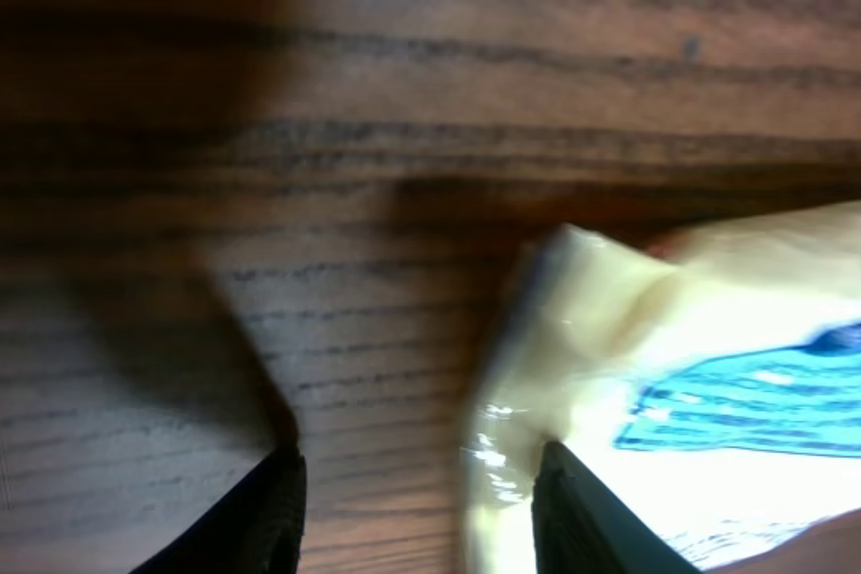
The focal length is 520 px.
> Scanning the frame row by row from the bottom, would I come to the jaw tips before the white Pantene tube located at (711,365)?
Yes
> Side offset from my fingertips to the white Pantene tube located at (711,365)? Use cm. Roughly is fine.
6 centimeters to the right
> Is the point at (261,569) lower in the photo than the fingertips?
Yes
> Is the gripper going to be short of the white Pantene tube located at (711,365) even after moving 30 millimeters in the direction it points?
No
